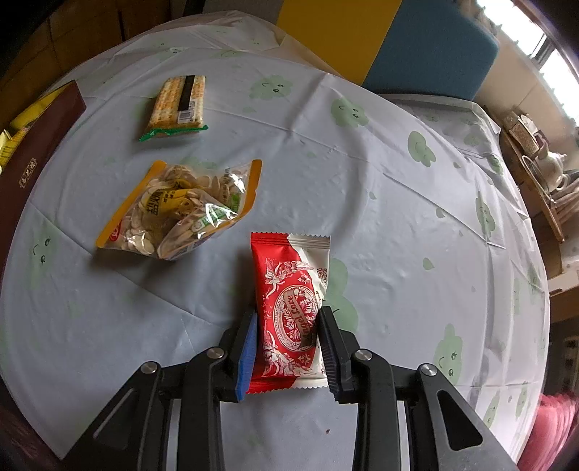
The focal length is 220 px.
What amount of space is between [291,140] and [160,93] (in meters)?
0.15

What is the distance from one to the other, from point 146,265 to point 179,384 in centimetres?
8.3

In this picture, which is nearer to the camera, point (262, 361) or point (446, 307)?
point (262, 361)

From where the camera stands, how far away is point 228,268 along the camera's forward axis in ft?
0.43

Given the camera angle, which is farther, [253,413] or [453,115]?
[453,115]

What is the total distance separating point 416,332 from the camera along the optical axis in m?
0.14

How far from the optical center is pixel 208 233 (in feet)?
0.34

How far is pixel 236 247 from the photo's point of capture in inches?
5.32

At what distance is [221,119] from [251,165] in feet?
0.33

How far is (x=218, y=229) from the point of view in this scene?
0.347ft

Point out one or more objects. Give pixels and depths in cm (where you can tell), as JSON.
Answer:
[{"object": "teapot", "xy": [550, 170]}, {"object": "tablecloth", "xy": [398, 188], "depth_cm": 18.1}, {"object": "cracker pack", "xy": [179, 105], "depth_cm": 14.9}]

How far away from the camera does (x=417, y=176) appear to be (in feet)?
0.64

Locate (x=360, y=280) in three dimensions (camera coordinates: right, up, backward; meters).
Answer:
(0.050, -0.019, -0.143)

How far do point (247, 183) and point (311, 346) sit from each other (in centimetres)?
9.4

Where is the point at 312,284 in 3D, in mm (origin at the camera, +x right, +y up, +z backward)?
(14, -18, -123)

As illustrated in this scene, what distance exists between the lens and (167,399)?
6.1 cm

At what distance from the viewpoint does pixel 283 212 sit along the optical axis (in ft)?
0.49

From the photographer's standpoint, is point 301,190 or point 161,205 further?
point 301,190
